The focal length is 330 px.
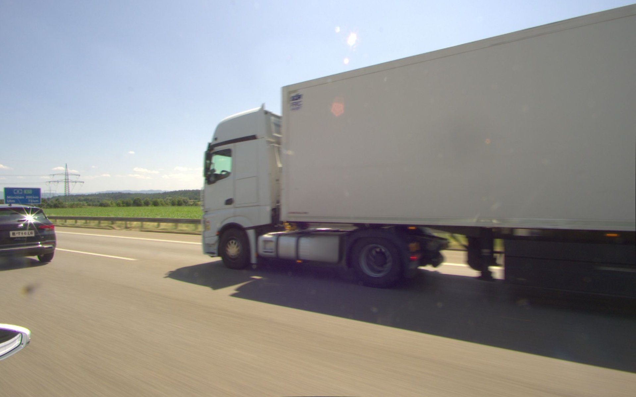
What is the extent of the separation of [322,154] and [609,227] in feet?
15.1

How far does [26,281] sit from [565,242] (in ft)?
32.7

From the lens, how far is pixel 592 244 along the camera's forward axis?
15.8 feet

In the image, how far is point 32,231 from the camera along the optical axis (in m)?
7.49

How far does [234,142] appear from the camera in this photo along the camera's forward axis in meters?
7.95

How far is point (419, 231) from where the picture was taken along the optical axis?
7.13m

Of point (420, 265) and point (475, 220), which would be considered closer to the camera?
point (475, 220)

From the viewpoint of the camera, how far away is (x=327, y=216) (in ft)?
21.5

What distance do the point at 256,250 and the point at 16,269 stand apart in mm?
5871

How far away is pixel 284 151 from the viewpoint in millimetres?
7177

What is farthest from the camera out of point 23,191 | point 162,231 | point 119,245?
point 23,191

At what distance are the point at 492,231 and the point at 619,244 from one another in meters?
1.60

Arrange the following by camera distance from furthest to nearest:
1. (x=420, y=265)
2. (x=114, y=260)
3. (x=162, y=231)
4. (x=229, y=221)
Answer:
(x=162, y=231) > (x=114, y=260) > (x=229, y=221) > (x=420, y=265)

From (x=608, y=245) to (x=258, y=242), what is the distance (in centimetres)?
633

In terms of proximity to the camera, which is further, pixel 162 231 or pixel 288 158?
pixel 162 231

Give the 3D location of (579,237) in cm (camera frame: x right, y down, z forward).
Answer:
(400, 49, 498)

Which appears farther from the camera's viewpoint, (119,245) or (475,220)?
(119,245)

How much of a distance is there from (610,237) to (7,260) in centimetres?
1125

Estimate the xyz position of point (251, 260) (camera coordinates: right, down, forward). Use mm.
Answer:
(-1558, 1260, 7624)

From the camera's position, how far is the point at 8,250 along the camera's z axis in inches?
279

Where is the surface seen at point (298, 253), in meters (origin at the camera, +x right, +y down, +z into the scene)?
(-0.42, 1.00, 6.92)

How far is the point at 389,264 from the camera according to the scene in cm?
624

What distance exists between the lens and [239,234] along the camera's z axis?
7.89m
